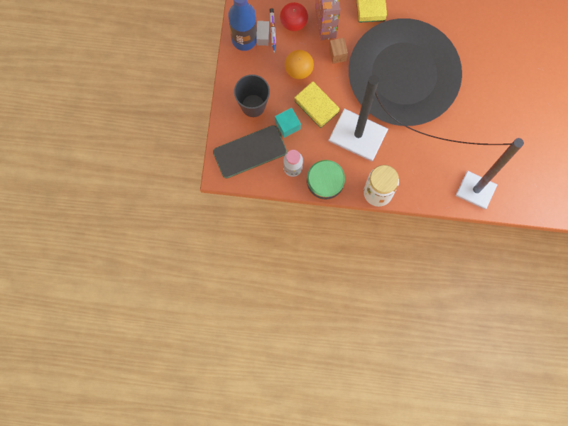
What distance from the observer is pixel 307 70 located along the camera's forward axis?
2.141 meters

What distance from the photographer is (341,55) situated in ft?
7.056

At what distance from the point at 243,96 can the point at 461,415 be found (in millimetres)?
1135

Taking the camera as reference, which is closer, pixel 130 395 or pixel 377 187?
pixel 377 187

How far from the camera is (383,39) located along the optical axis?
219.7 cm

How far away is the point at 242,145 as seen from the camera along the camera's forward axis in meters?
2.146

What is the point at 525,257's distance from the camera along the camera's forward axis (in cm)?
274.2

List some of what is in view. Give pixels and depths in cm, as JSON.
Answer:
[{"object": "cup", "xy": [252, 94], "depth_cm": 217.3}, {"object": "block", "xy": [338, 50], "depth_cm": 214.9}]

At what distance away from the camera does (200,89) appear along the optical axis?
9.326 feet

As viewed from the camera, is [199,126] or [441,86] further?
[199,126]

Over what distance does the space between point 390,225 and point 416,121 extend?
0.656 meters

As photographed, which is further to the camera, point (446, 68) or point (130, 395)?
point (130, 395)

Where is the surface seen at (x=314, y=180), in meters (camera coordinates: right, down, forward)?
(0.069, -0.072, 2.102)

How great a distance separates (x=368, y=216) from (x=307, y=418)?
0.607m

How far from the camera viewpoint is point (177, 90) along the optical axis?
9.324ft

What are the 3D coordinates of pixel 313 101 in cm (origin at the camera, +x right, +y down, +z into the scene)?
(6.7, -25.4, 214.8)

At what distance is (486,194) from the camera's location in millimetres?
2117

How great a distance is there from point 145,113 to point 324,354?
0.888 meters
